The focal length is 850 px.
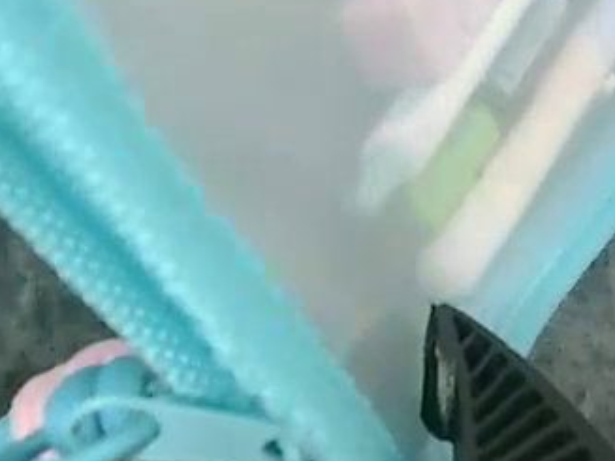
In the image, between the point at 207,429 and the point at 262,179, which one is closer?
the point at 207,429

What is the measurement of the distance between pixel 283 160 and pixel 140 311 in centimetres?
7.5

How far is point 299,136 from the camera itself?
0.177 m

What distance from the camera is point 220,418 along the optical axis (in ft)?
0.347

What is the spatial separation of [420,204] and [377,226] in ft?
0.037

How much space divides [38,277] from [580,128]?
127 millimetres

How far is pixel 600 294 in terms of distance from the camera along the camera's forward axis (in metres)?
0.205

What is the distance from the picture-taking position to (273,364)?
110 millimetres

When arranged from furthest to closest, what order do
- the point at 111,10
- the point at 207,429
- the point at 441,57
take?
the point at 441,57 > the point at 111,10 > the point at 207,429

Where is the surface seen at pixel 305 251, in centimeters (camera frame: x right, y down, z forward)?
(0.0, 0.4, 17.9)

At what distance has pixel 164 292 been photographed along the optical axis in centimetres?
10.6

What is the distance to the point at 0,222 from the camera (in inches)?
7.46

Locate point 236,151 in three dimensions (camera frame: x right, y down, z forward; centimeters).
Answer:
(-1.4, -1.6, 17.3)

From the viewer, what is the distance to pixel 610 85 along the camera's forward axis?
0.202 metres

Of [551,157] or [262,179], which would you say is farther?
[551,157]

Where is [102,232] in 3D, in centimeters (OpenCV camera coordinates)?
(-2.4, 0.0, 10.4)

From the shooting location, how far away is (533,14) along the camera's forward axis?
0.637 ft

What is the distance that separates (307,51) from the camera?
6.96 inches

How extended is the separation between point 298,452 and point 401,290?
7.7 centimetres

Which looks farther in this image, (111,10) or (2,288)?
(2,288)

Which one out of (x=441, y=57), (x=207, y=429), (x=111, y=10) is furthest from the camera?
(x=441, y=57)

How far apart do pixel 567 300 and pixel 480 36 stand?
0.067 meters
